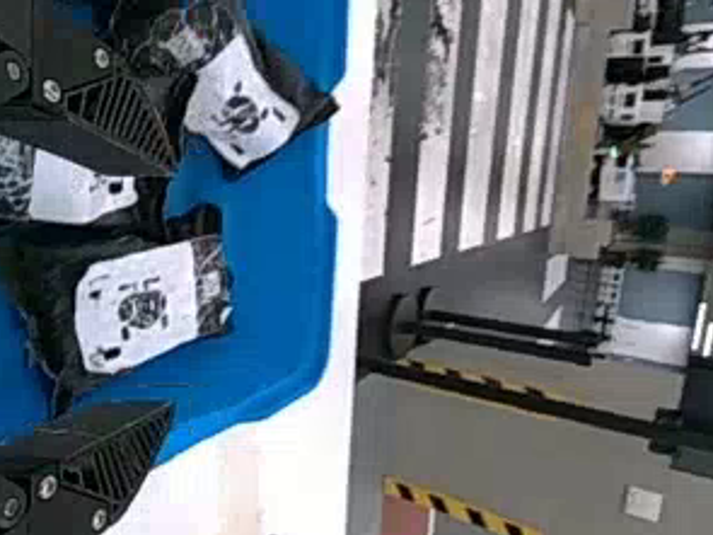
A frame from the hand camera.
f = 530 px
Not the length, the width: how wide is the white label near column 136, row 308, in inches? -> around 2.5 in
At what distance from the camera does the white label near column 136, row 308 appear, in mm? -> around 255 mm
